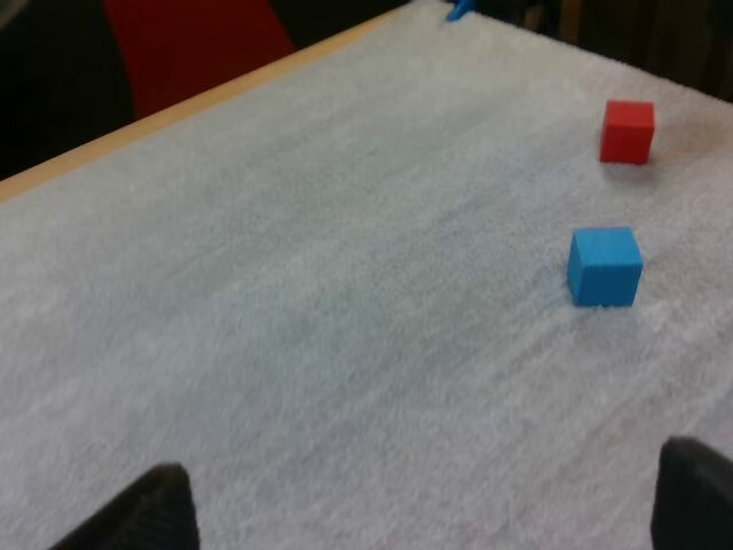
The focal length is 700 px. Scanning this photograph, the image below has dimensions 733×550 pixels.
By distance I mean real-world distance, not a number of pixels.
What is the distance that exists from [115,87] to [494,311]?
474 millimetres

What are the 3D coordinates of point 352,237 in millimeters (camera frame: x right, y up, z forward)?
(-23, 39, 550)

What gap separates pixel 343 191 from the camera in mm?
595

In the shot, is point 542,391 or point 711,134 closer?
point 542,391

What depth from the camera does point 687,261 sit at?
20.17 inches

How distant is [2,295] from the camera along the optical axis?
0.523 m

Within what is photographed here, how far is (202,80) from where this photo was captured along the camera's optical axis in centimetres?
76.8

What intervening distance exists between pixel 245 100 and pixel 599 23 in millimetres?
820

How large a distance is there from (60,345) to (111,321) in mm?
36

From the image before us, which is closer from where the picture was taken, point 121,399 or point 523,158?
point 121,399

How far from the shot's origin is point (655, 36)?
1241mm

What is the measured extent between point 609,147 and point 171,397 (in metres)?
0.410

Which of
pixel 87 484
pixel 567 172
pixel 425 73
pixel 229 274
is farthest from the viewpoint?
pixel 425 73

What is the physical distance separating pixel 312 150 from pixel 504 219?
7.74 inches

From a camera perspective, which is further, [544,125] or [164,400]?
[544,125]

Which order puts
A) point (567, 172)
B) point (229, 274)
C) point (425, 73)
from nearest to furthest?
1. point (229, 274)
2. point (567, 172)
3. point (425, 73)

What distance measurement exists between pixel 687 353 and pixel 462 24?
0.517 meters

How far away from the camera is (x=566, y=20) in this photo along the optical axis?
1292mm

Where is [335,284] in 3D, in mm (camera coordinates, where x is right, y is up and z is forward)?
(-34, 2, 511)

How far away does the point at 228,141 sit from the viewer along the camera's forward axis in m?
0.661

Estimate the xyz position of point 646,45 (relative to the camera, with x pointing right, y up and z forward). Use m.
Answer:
(0.475, 0.434, 1.258)

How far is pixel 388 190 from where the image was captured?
0.594 meters

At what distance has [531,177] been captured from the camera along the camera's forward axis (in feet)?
1.967
